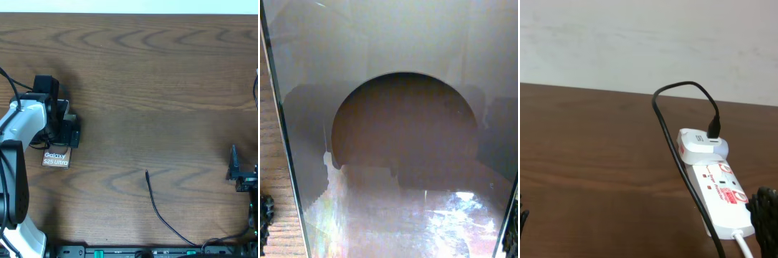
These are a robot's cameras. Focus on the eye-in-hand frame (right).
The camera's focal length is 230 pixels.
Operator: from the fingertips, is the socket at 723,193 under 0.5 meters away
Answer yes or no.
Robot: yes
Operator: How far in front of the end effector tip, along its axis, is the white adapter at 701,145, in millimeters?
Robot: Close to 231 millimeters.
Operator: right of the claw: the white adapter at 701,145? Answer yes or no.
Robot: yes
